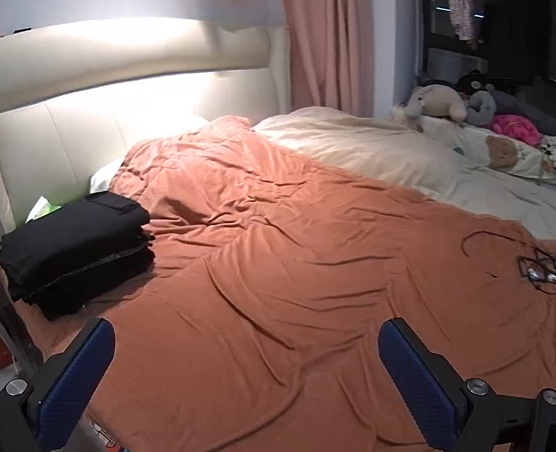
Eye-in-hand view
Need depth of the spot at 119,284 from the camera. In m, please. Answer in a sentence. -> Looking through the camera, the spot at 119,284 is about 0.457 m away.
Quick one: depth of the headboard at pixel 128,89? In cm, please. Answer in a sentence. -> Measured from the camera, the headboard at pixel 128,89 is 100.7 cm away.
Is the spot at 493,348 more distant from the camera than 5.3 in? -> Yes.
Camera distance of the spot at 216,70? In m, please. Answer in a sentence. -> The camera sees the spot at 216,70 at a depth of 1.284 m.
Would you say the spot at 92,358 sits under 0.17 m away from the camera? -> Yes.
